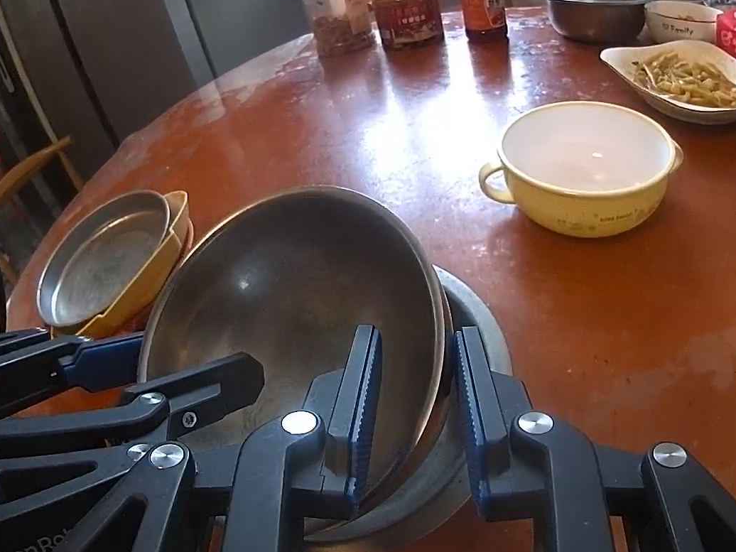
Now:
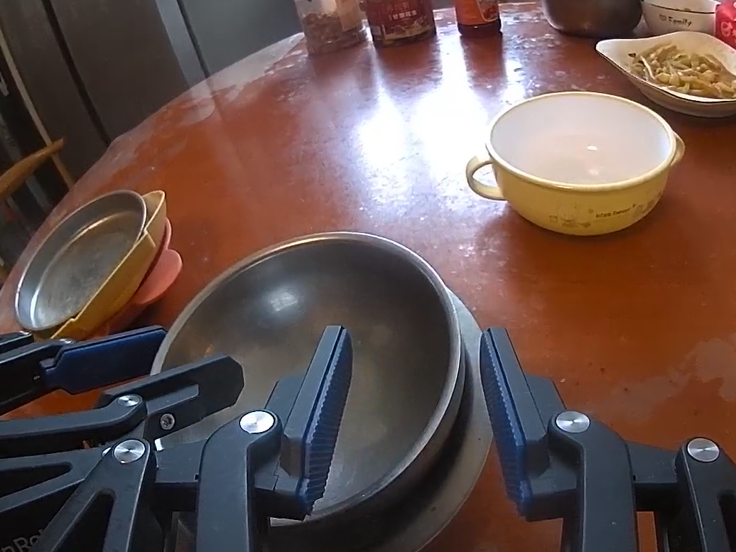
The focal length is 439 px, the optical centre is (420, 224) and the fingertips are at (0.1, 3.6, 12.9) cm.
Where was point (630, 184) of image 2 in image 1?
[632, 190]
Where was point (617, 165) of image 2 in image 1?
[621, 172]
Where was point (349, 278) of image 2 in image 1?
[363, 274]
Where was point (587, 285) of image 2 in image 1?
[591, 285]
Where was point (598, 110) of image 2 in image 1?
[602, 119]
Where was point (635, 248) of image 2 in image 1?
[636, 250]
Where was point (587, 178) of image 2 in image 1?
[592, 184]
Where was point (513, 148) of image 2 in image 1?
[523, 155]
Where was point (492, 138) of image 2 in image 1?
[503, 146]
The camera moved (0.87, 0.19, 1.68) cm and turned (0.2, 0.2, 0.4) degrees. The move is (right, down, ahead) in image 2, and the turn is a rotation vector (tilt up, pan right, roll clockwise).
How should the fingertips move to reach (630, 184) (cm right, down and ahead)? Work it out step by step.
In image 1: (632, 190)
Lens distortion: too large to triangulate
Estimated depth ≈ 19.4 cm
Right of the camera ≈ 10.1 cm
Down from the camera ≈ -1.9 cm
From the fingertips = (right, down, depth) − fingertips = (10.1, -1.9, 19.4) − (0.1, 3.6, 12.9) = (10.0, -5.5, 6.5) cm
Between the fingers? no
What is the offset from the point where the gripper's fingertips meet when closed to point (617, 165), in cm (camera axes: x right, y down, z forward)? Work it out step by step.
In image 1: (621, 172)
Lens distortion: too large to triangulate
Estimated depth ≈ 25.5 cm
Right of the camera ≈ 12.4 cm
Down from the camera ≈ -3.7 cm
From the fingertips = (right, down, depth) − fingertips = (12.4, -3.7, 25.5) − (0.1, 3.6, 12.9) = (12.3, -7.3, 12.6) cm
Between the fingers? no
